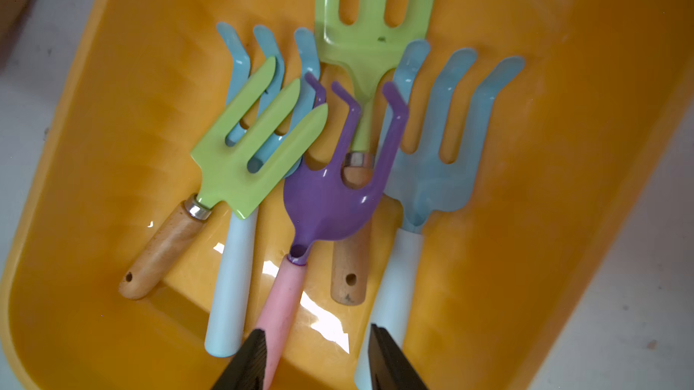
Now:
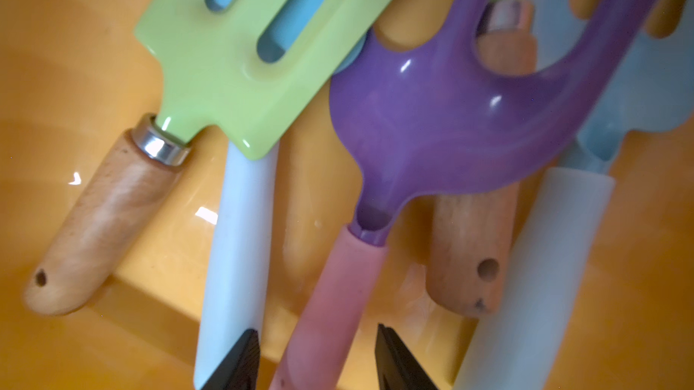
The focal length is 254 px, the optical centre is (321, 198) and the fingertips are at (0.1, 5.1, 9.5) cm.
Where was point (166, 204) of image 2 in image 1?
[196, 240]
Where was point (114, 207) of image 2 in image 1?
[171, 240]
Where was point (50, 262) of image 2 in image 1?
[135, 268]
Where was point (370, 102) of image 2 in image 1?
[301, 192]
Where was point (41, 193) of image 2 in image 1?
[133, 231]
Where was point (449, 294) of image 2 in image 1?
[334, 292]
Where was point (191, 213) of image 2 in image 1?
[210, 246]
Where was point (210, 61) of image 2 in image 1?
[225, 171]
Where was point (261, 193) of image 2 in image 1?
[245, 236]
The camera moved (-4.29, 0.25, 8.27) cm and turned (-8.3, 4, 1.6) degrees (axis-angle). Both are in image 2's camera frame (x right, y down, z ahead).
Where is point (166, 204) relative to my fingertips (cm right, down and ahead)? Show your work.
Same point in image 1: (196, 240)
Lens distortion: small
With the camera's turn undone = (196, 240) rotated by (8.3, -4, -1.6) degrees = (176, 207)
Disparity in x = 176 - 166 = 10 px
Pixels from centre = 176 - 321 = -145 px
Depth = (focal length × move right - pixels from centre × move ahead) / disparity = (254 × (-4.29) - (-145) × 8.27) / 10 = (-1089.66 - (-1199.15)) / 10 = 109.49 / 10 = 10.9 cm
Right of the camera = (x - centre x) × depth / focal length = (166 - 321) × 10.9 / 254 = -6.7 cm
Down from the camera = (y - centre y) × depth / focal length = (204 - 198) × 10.9 / 254 = 0.3 cm
From the fingertips = (right, down, depth) - fingertips = (-6.7, 0.3, 10.9) - (0.1, 5.1, 9.5) = (-6.8, -4.8, 1.4) cm
Would closing now pinch that exact spot? no
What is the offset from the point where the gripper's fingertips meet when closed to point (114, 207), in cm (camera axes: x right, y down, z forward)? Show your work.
Same point in image 1: (171, 240)
Lens distortion: small
With the camera's turn undone = (171, 240) rotated by (8.3, -4, -1.6) degrees = (149, 208)
Disparity in x = 149 - 114 = 35 px
Pixels from centre = 149 - 321 = -172 px
Depth = (focal length × move right - pixels from centre × move ahead) / disparity = (254 × (-4.29) - (-172) × 8.27) / 35 = (-1089.66 - (-1422.44)) / 35 = 332.78 / 35 = 9.5 cm
Right of the camera = (x - centre x) × depth / focal length = (114 - 321) × 9.5 / 254 = -7.7 cm
Down from the camera = (y - centre y) × depth / focal length = (207 - 198) × 9.5 / 254 = 0.3 cm
From the fingertips = (right, down, depth) - fingertips = (-7.7, 0.3, 9.5) - (0.1, 5.1, 9.5) = (-7.8, -4.8, 0.0) cm
Would closing now pinch that exact spot? no
